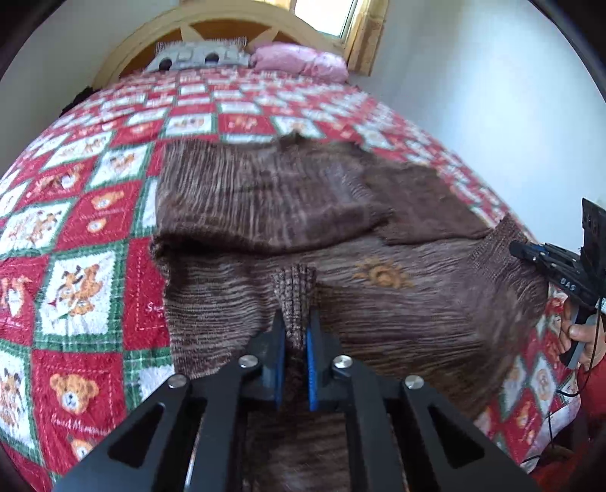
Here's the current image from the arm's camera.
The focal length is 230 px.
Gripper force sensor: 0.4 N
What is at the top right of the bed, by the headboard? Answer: It is a pink pillow.
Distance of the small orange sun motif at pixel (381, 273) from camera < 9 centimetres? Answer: nope
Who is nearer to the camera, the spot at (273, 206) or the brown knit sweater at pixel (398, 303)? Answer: brown knit sweater at pixel (398, 303)
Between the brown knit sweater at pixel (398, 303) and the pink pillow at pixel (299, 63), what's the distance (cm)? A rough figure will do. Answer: 139
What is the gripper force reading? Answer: 0.4 N
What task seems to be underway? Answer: Folding a knit garment
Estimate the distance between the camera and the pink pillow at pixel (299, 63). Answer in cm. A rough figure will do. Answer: 96
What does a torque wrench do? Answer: It tightens a bolt or nut to a set torque.
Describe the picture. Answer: Black grippers hold a dark brown knit garment on a bed with a red, white and green teddy bear cover.
